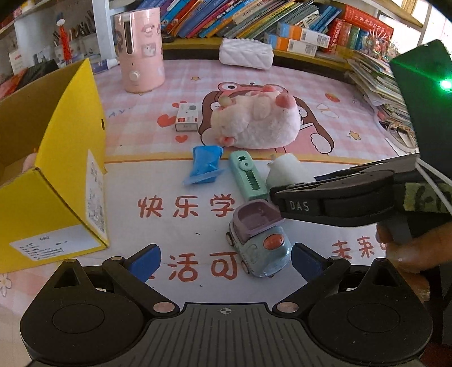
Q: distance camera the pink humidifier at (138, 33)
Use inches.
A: 9.6 inches
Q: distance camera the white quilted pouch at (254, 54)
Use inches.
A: 15.3 inches
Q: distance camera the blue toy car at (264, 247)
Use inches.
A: 5.9 inches
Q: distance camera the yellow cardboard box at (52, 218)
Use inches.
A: 4.5 inches
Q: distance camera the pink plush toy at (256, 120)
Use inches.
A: 8.6 inches
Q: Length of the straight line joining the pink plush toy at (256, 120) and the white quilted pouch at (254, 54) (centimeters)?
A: 29.0 centimeters
